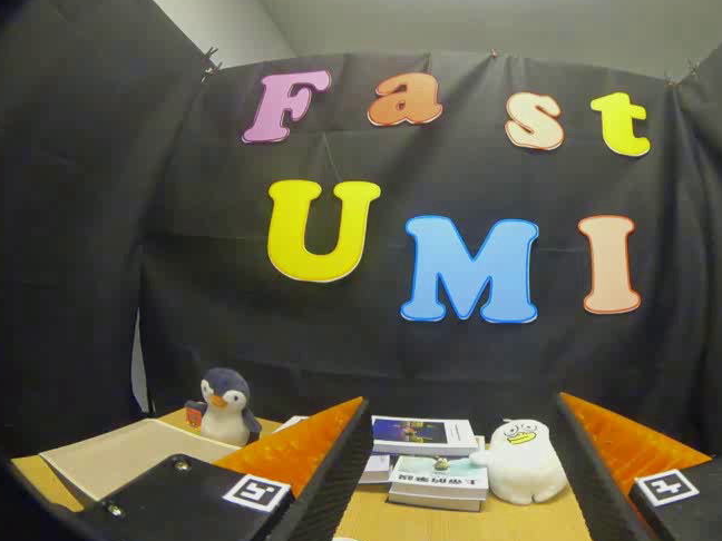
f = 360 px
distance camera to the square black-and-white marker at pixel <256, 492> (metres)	0.074
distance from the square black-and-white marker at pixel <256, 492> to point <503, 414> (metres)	0.939
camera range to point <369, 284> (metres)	0.976
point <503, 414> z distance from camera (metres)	0.843
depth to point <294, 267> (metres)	1.028
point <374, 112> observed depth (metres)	1.048
